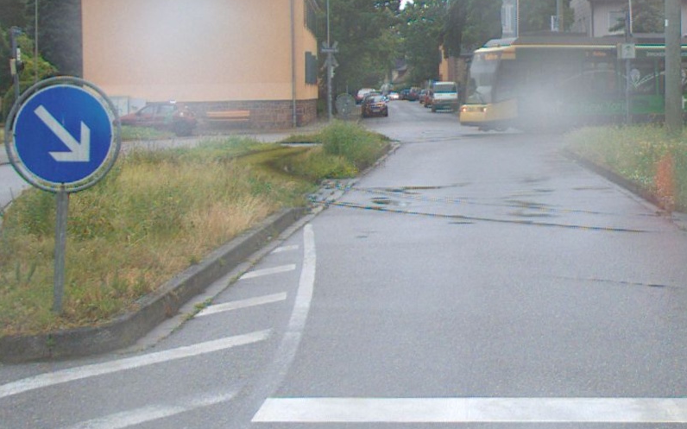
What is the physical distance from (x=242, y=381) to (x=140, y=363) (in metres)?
1.34

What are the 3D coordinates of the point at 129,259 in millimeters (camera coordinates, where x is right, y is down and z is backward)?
(-1634, 320, -11174)

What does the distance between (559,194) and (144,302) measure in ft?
36.6

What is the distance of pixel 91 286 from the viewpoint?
10.4 metres

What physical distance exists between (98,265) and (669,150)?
1366cm

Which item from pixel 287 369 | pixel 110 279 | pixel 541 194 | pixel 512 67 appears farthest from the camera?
pixel 512 67

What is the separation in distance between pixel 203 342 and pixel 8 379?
1146 mm

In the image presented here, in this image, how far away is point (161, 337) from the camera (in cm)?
893

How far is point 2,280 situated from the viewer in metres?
10.9

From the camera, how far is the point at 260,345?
8.89 m

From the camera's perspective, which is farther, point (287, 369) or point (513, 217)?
point (513, 217)

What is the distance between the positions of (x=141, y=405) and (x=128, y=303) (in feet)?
1.95

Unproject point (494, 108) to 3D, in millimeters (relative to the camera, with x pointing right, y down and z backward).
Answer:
(5222, -3484, -48092)

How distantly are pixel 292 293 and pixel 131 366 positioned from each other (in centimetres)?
247

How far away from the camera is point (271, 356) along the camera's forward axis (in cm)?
879

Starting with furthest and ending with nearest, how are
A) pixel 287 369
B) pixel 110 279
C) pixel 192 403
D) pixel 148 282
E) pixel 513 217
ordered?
1. pixel 513 217
2. pixel 110 279
3. pixel 148 282
4. pixel 192 403
5. pixel 287 369

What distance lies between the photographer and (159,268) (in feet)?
36.5

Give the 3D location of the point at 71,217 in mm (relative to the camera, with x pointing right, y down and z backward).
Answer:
(-2463, 9, -13281)

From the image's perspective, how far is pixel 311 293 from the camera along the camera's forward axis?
10.6m

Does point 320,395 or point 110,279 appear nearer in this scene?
point 320,395

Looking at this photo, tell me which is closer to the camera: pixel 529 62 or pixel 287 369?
pixel 287 369

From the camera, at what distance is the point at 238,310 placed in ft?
31.2

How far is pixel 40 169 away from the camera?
8.91m
